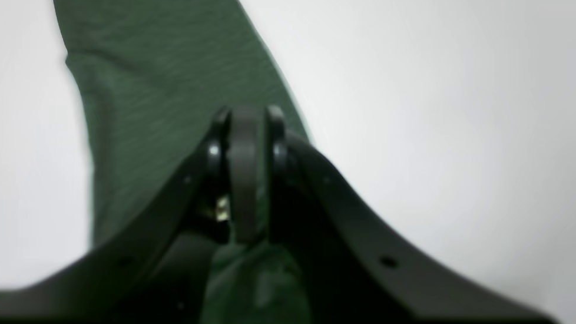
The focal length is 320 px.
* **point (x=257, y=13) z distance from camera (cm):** 23.8
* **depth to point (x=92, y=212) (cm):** 20.9
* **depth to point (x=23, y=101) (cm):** 22.2
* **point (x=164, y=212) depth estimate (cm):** 7.3
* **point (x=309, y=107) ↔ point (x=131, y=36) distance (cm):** 14.4
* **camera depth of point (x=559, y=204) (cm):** 21.9
